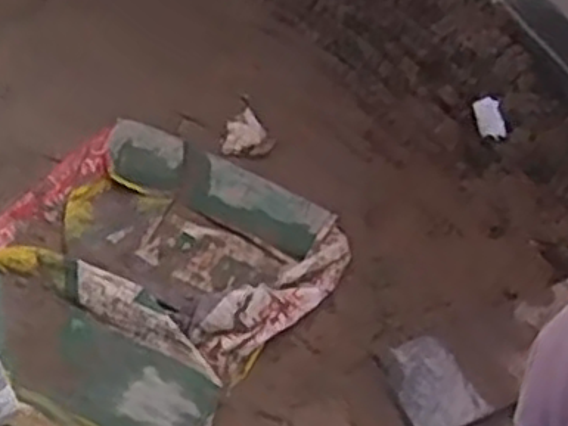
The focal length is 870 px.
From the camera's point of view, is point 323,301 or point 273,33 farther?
point 273,33

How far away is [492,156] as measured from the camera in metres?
1.145

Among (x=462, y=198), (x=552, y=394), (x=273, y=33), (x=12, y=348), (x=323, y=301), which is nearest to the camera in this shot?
(x=552, y=394)

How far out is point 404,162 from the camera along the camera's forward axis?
1.096m

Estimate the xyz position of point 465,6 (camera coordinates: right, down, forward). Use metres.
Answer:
(0.249, -0.285, 1.246)

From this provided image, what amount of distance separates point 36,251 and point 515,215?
0.562m

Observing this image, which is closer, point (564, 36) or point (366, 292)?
point (366, 292)

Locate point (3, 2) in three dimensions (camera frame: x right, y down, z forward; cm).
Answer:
(-39.7, -29.9, 121.9)

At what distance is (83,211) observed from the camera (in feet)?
3.252

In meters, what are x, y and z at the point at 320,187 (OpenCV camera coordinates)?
(0.043, -0.029, 1.037)

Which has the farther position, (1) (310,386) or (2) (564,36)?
(2) (564,36)

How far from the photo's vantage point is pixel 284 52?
1.192 m

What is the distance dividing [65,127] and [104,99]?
6.7 centimetres

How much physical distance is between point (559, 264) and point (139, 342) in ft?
1.632

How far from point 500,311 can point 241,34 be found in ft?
1.713

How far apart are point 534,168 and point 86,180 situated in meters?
0.557

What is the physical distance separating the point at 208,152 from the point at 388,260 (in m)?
0.255

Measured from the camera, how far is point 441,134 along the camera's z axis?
1.132m

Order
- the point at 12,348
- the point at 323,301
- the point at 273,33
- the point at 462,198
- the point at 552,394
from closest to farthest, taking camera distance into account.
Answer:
the point at 552,394 → the point at 12,348 → the point at 323,301 → the point at 462,198 → the point at 273,33

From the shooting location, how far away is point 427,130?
3.723 ft

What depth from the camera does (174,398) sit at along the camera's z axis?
0.839m

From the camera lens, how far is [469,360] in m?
0.924

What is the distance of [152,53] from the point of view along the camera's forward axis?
1.163 metres
